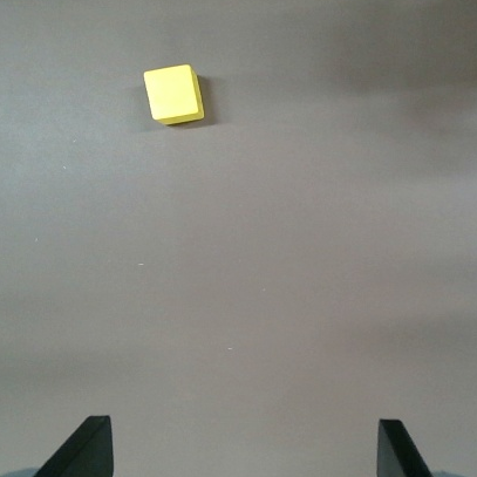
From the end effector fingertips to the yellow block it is three hundred ninety-five millimetres.
